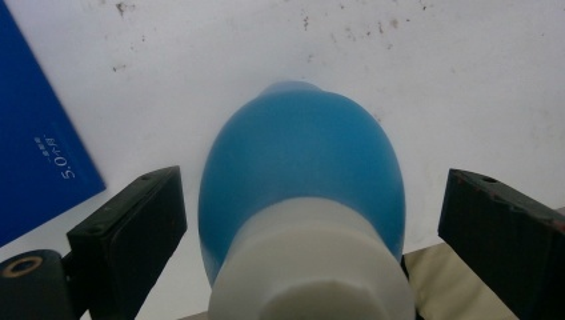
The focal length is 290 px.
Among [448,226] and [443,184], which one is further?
[443,184]

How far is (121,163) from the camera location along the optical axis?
0.233 m

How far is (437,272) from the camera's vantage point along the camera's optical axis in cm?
32.7

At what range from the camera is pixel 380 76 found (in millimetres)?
220

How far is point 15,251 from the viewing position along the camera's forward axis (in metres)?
0.246

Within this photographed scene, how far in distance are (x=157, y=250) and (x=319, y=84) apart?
17.4 cm

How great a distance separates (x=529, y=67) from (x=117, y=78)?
31.3 centimetres

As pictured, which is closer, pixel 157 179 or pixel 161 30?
pixel 157 179

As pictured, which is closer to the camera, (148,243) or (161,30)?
(148,243)

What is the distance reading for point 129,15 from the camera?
20.8cm

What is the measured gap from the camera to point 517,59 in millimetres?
218

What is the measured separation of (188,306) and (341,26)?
272 millimetres

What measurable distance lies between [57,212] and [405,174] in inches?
10.05

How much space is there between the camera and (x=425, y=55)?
21.7 cm

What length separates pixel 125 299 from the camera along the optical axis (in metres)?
0.066

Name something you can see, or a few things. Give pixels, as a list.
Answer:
- white cap (303,200)

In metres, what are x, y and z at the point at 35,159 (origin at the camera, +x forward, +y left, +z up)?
(0.184, 0.158, 0.001)

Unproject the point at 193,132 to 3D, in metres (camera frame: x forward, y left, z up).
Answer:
(0.229, 0.070, 0.022)
